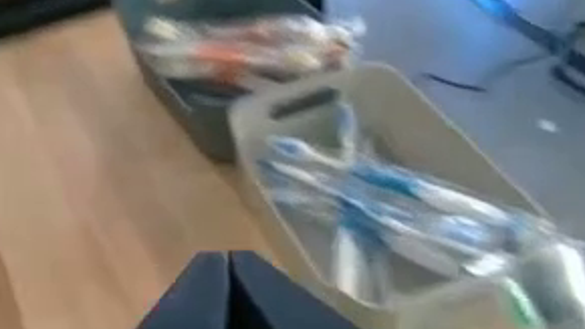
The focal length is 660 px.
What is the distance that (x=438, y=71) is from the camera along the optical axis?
6.699 ft

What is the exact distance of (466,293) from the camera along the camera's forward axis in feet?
1.260

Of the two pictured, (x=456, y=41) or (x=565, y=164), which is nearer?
(x=565, y=164)

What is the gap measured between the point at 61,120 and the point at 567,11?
2066mm

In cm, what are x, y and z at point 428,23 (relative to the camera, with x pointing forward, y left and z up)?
(222.1, -42.5, 45.8)

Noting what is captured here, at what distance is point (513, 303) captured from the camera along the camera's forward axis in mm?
379

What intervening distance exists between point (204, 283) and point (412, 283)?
37.7 centimetres

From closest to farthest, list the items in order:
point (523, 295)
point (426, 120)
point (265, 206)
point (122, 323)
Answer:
point (523, 295), point (122, 323), point (265, 206), point (426, 120)

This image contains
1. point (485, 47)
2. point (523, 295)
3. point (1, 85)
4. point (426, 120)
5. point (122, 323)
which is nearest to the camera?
point (523, 295)

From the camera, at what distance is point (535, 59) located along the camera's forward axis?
82.38 inches

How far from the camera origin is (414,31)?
2.183 m

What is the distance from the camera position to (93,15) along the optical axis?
0.701 metres

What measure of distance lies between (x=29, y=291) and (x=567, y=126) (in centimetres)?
171.9

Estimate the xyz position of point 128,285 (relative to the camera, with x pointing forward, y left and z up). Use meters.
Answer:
(0.461, 0.120, -0.088)

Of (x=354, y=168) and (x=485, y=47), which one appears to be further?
(x=485, y=47)

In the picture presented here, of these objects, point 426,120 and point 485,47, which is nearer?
point 426,120

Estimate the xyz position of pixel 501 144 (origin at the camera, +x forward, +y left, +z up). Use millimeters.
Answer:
(1834, -531, 53)

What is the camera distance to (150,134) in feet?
1.878

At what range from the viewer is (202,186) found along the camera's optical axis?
531mm

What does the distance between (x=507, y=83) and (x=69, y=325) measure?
5.849ft

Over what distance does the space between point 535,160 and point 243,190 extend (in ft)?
4.664

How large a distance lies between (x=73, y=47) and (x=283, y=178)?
0.305m

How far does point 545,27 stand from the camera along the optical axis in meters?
2.202
